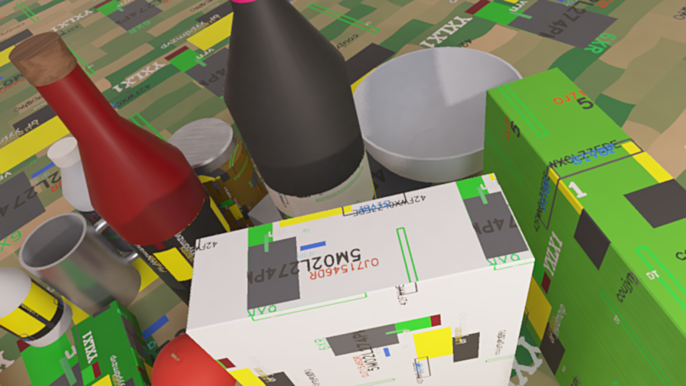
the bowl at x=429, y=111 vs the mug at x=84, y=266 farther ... the bowl
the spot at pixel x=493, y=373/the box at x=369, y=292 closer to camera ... the box at x=369, y=292
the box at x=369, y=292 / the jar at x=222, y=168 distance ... 28 centimetres
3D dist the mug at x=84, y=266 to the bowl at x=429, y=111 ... 43 centimetres
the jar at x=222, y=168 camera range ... 46 centimetres
